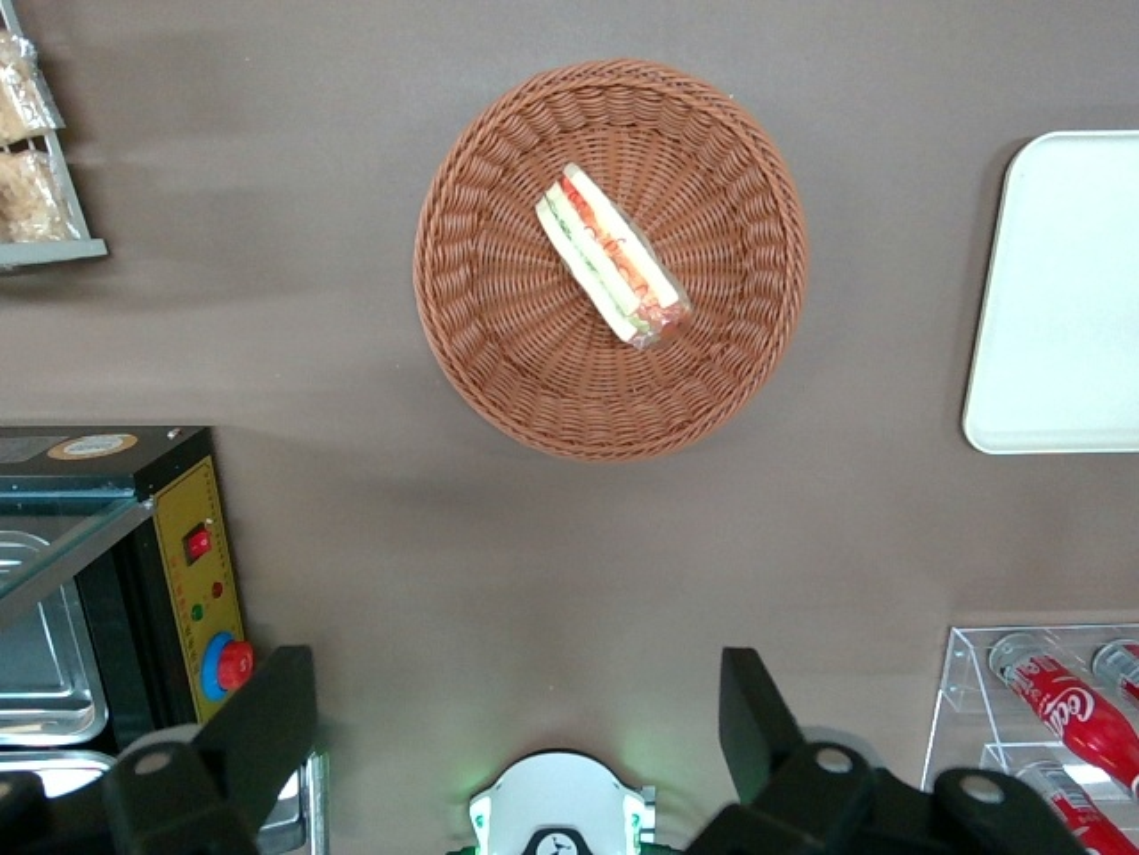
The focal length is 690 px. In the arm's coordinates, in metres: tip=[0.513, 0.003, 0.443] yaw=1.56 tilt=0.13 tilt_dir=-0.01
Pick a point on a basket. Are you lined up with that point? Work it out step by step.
Basket: at (524, 346)
Spot straight below the gripper: (556, 348)
Error right in the image ≈ -0.027 m
Error up in the image ≈ 0.002 m
Image right, in the arm's axes = (cos(yaw), sin(yaw)) = (cos(1.56), sin(1.56)) = (0.011, 1.000)
Image up, in the arm's axes = (-sin(yaw), cos(yaw)) = (-1.000, 0.011)
Move = error right × image right + error up × image up = -0.027 × (0.011, 1.000) + 0.002 × (-1.000, 0.011) = (-0.002, -0.027) m
Target = tip + move = (0.513, 0.003) + (-0.002, -0.027) = (0.511, -0.024) m
Distance to move = √((-0.002)² + (-0.027)²) = 0.027 m
Lined up (within 0.02 m)? 0.027 ≥ 0.02, so no
